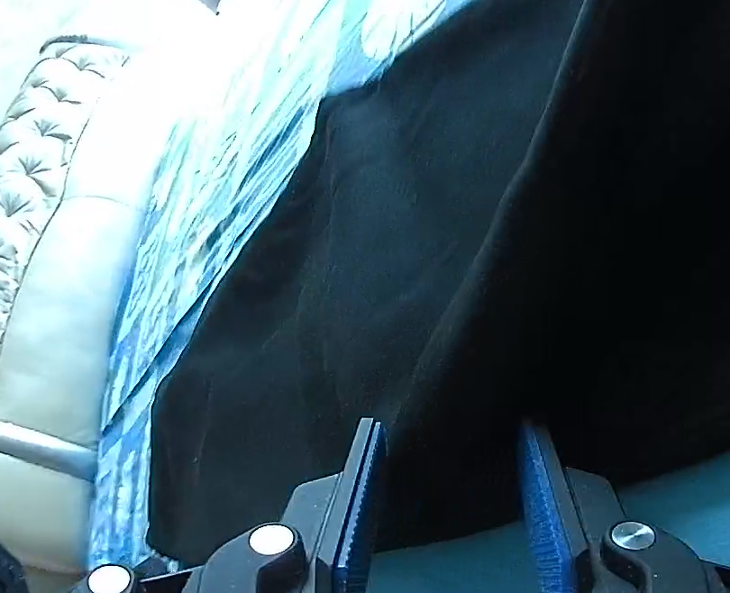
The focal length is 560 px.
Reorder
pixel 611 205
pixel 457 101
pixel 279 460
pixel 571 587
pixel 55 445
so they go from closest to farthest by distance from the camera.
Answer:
pixel 571 587 → pixel 611 205 → pixel 457 101 → pixel 279 460 → pixel 55 445

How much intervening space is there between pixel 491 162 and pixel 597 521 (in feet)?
0.403

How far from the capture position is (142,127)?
1.375m

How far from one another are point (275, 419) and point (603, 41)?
0.201 meters

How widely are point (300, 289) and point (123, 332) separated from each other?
88.1 centimetres

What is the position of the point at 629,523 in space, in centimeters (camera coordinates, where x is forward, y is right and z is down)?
(7.4, 4.0, 3.6)

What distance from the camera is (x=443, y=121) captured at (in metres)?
0.203

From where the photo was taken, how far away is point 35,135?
4.153 ft

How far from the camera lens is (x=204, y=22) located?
1.680m

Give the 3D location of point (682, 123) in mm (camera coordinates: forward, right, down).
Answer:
(105, 70, -39)

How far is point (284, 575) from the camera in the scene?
3.02 inches

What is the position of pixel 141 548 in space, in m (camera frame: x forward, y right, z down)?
(0.510, -0.246, 0.261)

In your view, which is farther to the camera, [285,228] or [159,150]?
[159,150]

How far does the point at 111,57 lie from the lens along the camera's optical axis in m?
1.449

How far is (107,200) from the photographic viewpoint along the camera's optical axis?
4.043ft

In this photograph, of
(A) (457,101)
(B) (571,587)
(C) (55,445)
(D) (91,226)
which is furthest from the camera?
(D) (91,226)

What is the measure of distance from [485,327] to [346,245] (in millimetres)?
120

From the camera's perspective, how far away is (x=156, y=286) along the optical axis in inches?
33.52

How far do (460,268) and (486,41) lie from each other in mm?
94

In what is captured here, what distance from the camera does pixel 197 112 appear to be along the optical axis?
3.996 feet

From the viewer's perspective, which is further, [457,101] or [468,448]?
[457,101]

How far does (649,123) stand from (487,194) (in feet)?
0.218
